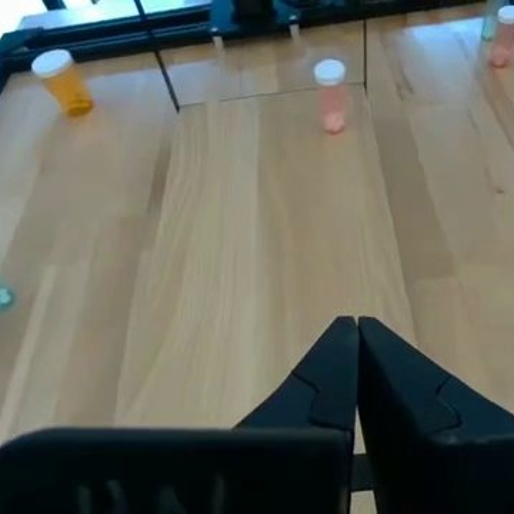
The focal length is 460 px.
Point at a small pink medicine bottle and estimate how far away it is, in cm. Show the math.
Position in the image: (330, 69)
Edges: (328, 59), (333, 133)
Apparent span = sqrt((333 - 328)**2 + (133 - 59)**2) = 74 px
Physical span ~ 6.6 cm
Distance from the camera = focal length * physical span / apparent span = 460 * 6.6 / 74 = 41.0 cm
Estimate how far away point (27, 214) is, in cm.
48.7
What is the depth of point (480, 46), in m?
0.581
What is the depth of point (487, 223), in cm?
41.9
